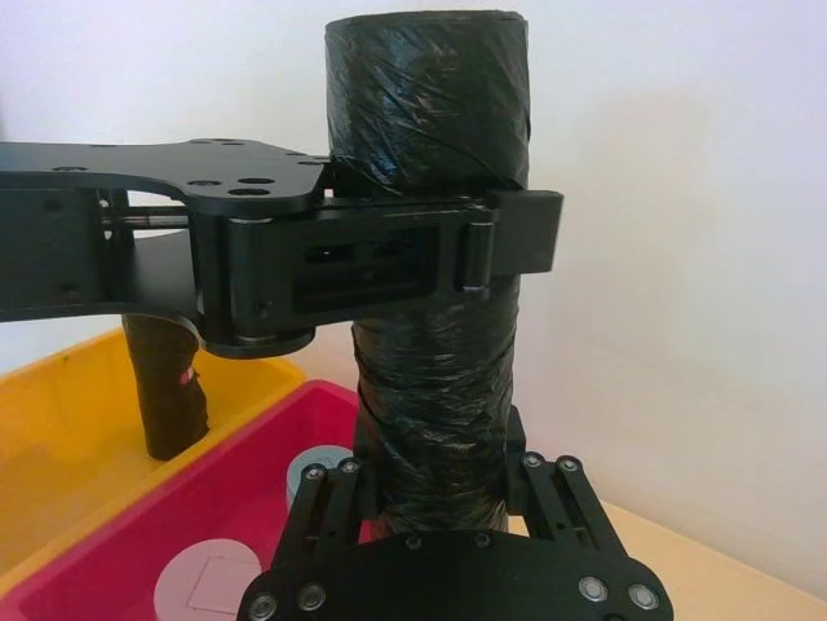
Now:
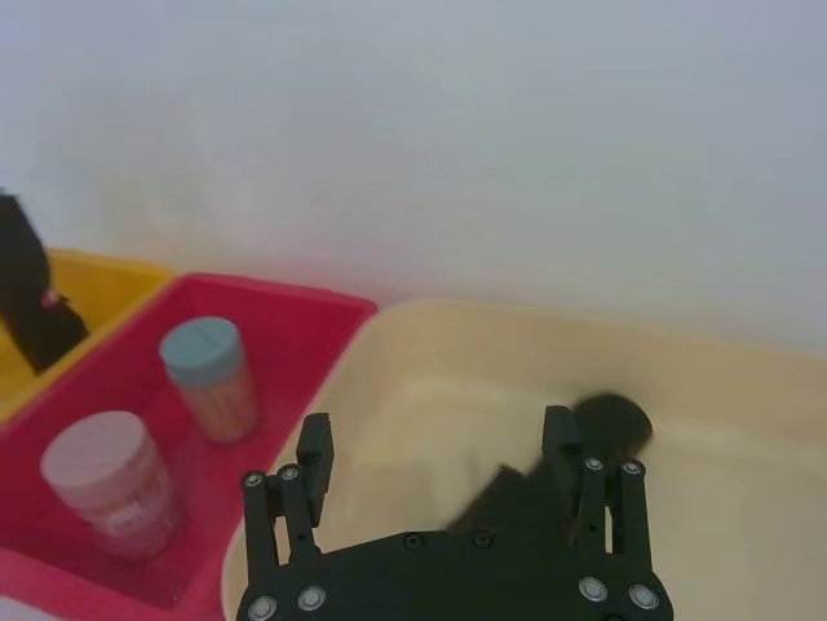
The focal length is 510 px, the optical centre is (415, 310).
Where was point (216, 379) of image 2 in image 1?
hidden
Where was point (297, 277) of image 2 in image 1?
hidden
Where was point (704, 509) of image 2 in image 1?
out of view
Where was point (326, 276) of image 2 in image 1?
hidden
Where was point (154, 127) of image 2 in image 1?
hidden
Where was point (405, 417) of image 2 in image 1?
out of view
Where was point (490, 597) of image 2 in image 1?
on the gripper
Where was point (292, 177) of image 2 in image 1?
hidden
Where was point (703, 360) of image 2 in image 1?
out of view
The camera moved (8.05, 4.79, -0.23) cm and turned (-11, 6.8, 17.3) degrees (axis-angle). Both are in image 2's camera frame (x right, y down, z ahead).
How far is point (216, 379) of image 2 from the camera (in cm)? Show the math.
In image 1: hidden, so can't triangulate
Estimated depth ≈ 32.6 cm
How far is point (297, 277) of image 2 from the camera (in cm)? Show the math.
In image 1: hidden, so can't triangulate
Estimated depth ≈ 44.6 cm
